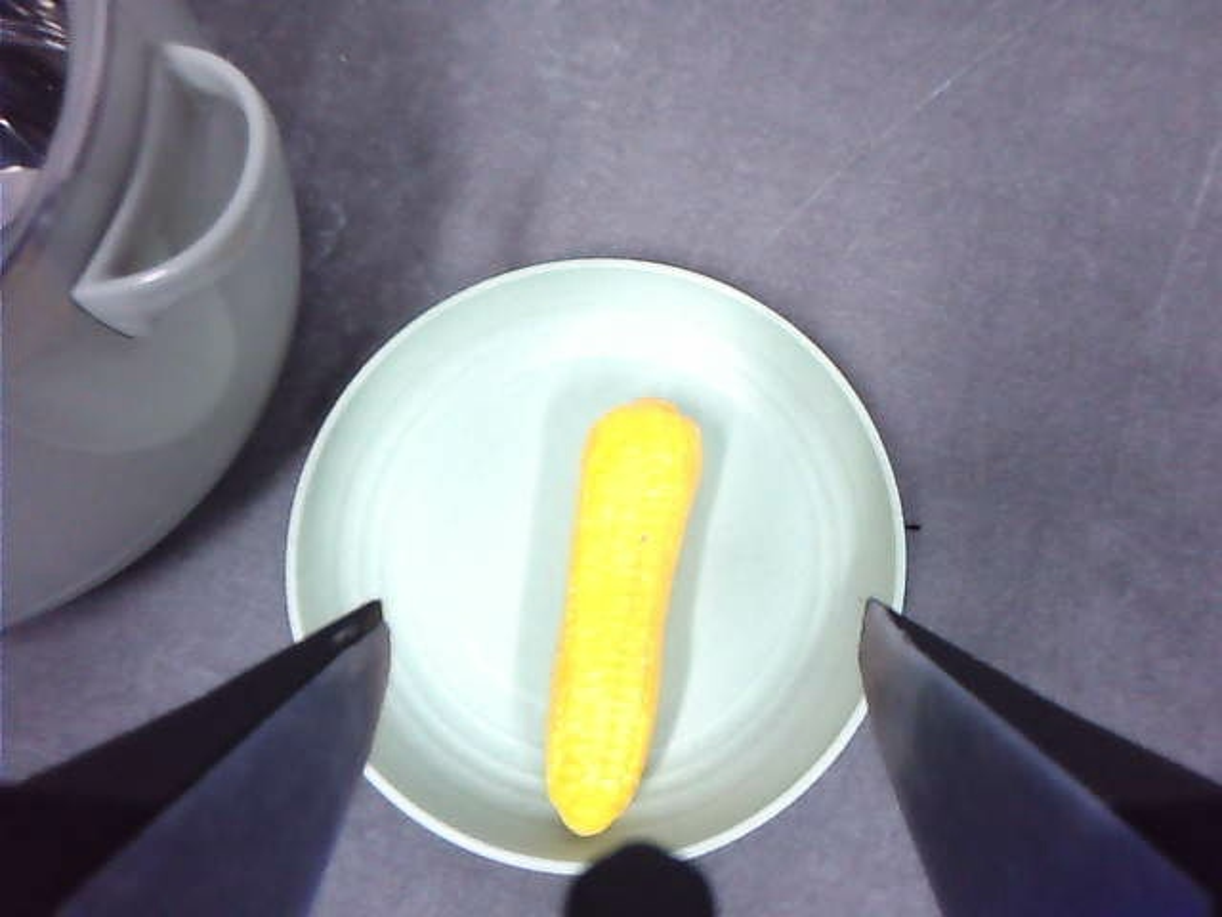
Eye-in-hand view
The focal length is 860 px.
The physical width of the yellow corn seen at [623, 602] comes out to 3 centimeters.
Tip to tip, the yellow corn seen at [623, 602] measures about 13 centimeters.
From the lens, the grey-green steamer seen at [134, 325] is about 22 centimeters away.
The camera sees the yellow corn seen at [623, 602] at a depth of 26 centimeters.
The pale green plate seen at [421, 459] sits 31 centimeters from the camera.
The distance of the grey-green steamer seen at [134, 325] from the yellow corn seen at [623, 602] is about 15 centimeters.
